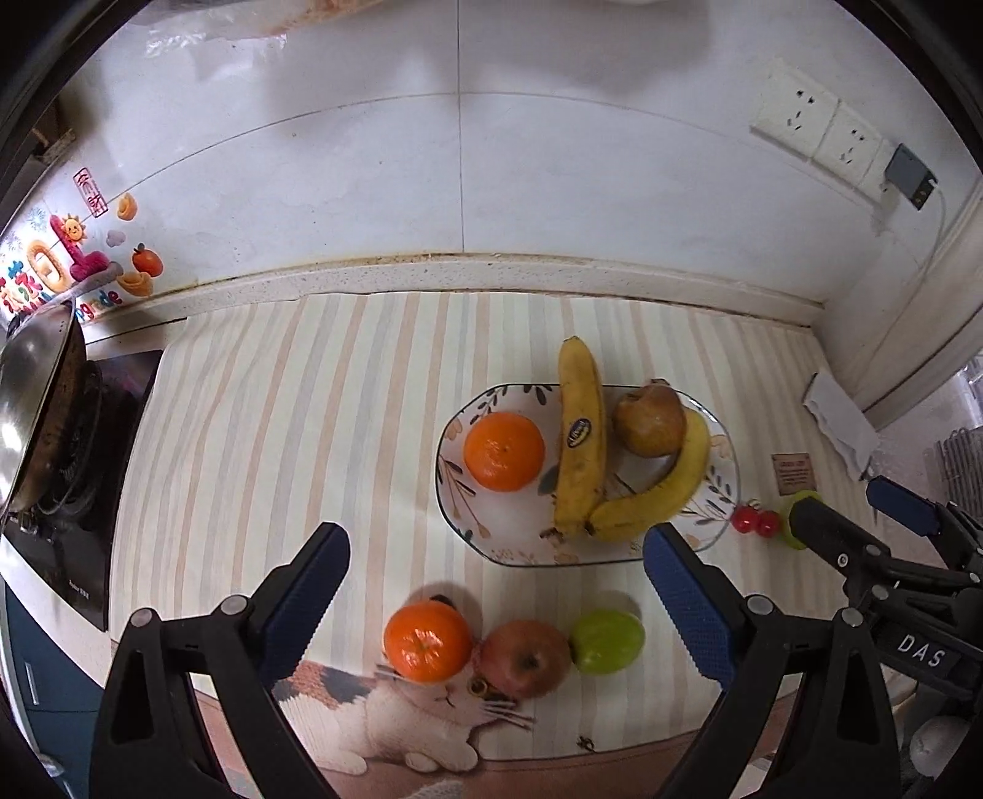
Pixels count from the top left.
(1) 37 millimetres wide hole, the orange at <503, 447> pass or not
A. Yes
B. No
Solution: B
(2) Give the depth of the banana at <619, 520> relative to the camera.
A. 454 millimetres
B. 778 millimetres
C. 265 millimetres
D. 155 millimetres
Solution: C
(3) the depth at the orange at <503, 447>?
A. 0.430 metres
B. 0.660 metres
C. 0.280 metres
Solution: C
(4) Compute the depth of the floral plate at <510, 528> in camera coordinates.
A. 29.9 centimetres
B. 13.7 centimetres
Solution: A
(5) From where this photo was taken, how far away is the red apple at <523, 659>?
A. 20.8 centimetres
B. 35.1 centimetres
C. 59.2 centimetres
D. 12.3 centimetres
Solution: A
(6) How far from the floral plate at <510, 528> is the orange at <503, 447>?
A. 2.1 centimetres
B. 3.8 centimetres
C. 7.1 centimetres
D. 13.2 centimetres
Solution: C
